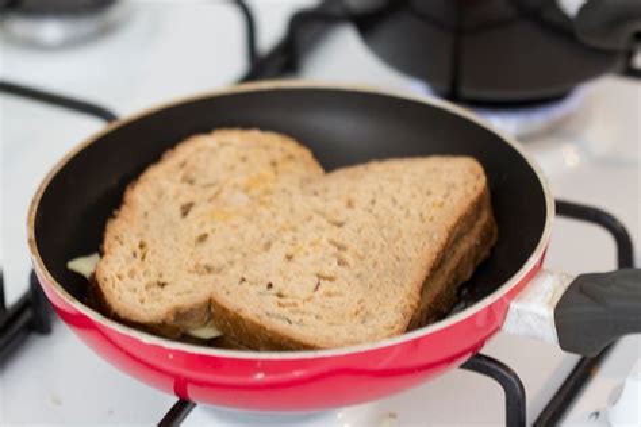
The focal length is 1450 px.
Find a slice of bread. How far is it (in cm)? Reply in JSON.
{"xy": [292, 243], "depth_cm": 57.8}
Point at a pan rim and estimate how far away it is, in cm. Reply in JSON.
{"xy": [291, 356], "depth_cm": 49.0}
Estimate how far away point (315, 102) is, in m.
0.66
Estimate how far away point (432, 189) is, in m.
0.60
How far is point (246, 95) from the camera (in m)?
0.66
